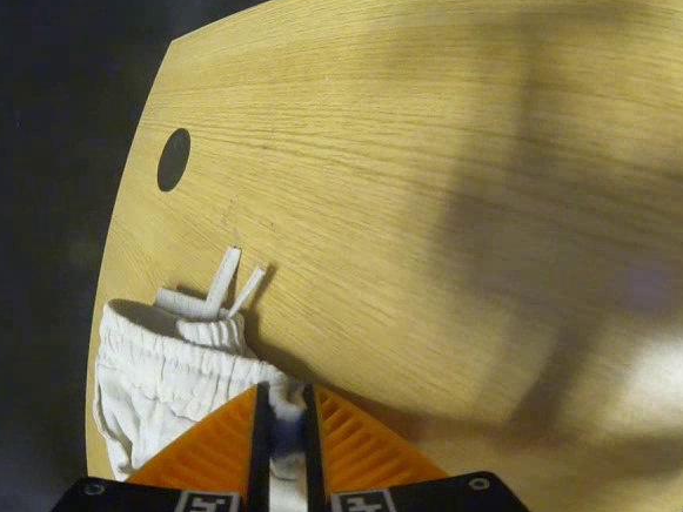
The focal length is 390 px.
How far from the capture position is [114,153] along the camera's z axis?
1.038 ft

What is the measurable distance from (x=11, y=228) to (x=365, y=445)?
0.356 m

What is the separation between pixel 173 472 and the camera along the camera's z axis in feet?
0.255

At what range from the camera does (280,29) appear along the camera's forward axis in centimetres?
20.1

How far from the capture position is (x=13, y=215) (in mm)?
246

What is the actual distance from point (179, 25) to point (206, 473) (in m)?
0.438

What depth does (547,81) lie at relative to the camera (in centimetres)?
10.3

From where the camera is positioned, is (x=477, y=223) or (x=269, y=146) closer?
(x=477, y=223)

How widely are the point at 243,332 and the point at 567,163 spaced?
16.7 cm

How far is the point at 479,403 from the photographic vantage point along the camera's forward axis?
11.0cm

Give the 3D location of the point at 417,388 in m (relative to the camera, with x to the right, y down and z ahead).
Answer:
(0.028, 0.053, 0.124)

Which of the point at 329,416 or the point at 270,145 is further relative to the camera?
the point at 270,145

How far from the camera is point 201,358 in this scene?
0.156 metres

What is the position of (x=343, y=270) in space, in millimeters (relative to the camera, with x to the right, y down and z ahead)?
(1, 7, 152)

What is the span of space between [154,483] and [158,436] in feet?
0.349

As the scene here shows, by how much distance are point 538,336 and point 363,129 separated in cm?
11.5

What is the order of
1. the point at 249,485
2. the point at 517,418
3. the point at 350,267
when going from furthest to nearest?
the point at 350,267
the point at 517,418
the point at 249,485

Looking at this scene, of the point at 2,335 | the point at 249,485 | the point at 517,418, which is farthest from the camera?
the point at 2,335

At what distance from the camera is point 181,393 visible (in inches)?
6.10

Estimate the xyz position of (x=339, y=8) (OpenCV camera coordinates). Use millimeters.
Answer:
(5, -156, 168)

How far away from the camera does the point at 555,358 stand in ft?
0.318

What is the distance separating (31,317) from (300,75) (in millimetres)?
372
